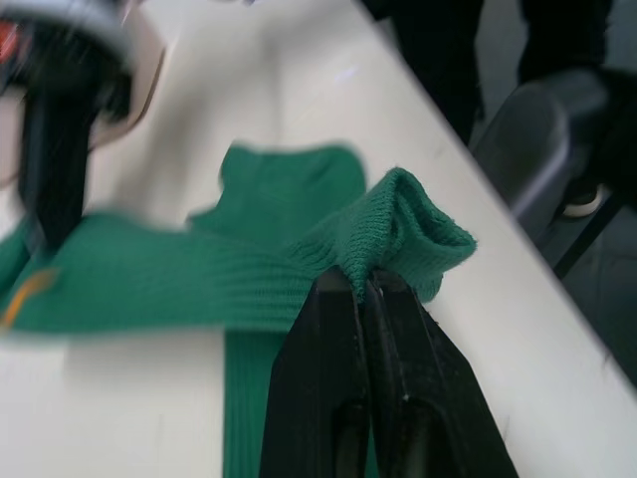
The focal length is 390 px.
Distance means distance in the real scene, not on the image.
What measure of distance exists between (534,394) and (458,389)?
0.086 metres

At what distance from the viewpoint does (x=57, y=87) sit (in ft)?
0.547

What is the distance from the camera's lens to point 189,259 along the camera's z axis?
152mm

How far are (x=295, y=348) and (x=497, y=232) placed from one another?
0.409ft

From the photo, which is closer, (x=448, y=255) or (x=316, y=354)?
(x=316, y=354)

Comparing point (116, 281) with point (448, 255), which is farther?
point (116, 281)

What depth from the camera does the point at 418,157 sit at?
0.668 feet

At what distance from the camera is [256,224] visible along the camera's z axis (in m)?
0.205

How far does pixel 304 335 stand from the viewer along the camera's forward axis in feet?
0.224

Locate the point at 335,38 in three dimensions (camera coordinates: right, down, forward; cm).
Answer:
(1.2, -15.1, 29.8)

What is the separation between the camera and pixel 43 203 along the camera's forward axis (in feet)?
0.551

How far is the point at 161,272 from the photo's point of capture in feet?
0.501

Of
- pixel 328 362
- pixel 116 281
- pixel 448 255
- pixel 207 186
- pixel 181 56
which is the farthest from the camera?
pixel 181 56

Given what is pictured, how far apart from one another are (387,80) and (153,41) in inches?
9.56

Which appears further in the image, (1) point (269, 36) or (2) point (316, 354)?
(1) point (269, 36)

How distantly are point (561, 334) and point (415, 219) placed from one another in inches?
2.98

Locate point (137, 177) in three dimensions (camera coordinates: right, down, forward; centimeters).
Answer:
(-13.8, -4.6, 29.8)

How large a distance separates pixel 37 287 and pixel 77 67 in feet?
0.311

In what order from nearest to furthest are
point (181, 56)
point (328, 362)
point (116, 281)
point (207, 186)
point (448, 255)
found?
point (328, 362) < point (448, 255) < point (116, 281) < point (207, 186) < point (181, 56)

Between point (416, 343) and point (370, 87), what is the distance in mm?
216

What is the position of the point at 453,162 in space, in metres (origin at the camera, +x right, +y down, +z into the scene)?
(0.065, -0.037, 0.192)

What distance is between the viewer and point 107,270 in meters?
0.158

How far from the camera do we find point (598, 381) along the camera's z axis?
12.2 cm
